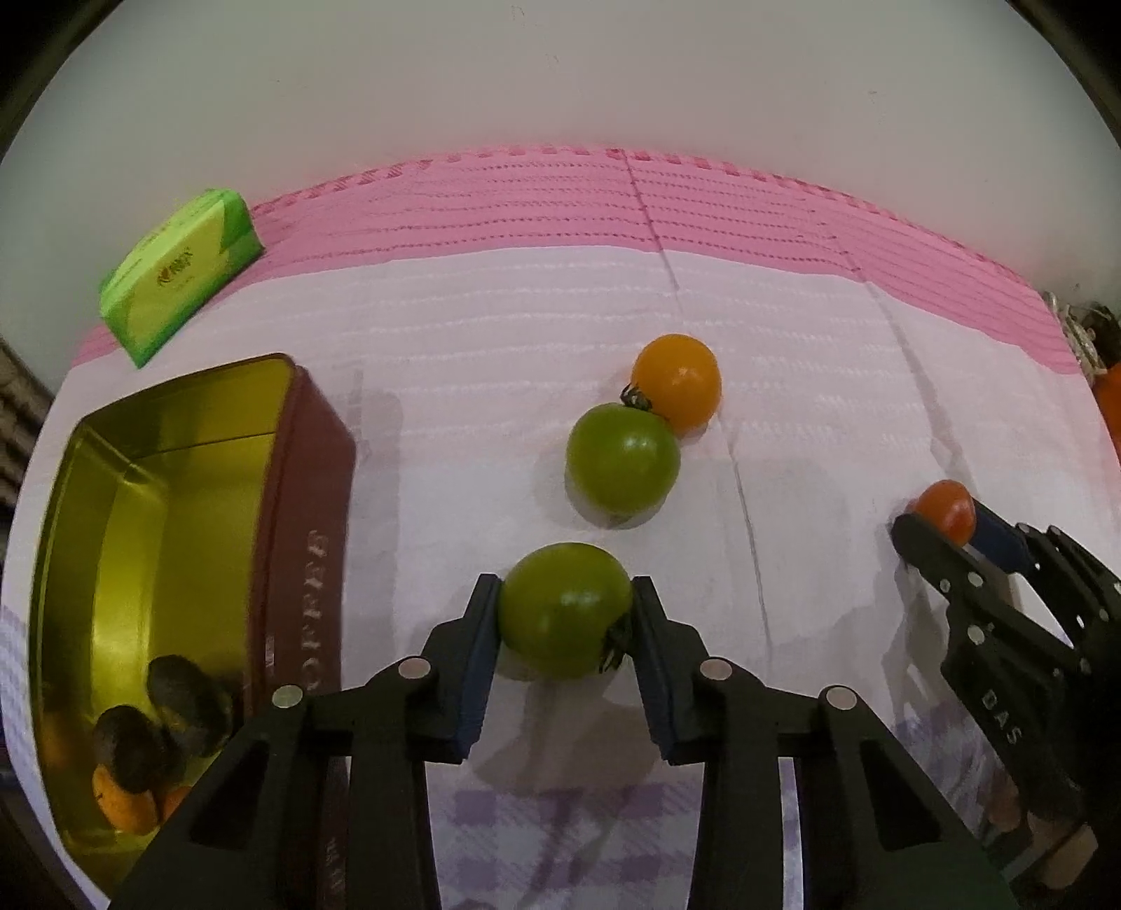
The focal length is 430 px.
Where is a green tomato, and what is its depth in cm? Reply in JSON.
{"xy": [562, 598], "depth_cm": 9.8}
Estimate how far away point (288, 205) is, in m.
0.265
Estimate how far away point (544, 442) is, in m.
0.158
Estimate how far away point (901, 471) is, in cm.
15.3
